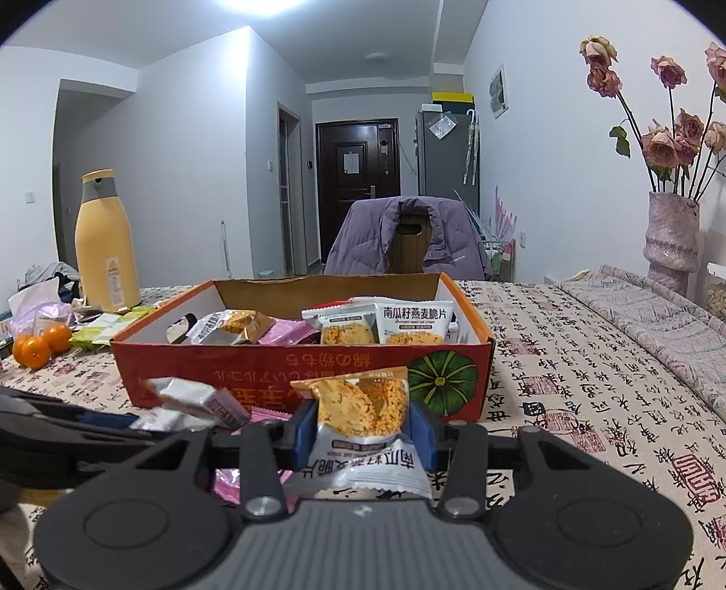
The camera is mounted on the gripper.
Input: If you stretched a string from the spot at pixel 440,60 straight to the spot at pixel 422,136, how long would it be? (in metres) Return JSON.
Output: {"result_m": 1.20}
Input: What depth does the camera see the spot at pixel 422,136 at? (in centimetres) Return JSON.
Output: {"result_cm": 268}
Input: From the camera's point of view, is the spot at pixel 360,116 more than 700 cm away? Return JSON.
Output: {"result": false}
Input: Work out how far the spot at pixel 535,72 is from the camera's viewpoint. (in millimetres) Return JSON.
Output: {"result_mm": 1159}
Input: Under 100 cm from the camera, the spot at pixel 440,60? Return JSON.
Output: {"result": false}
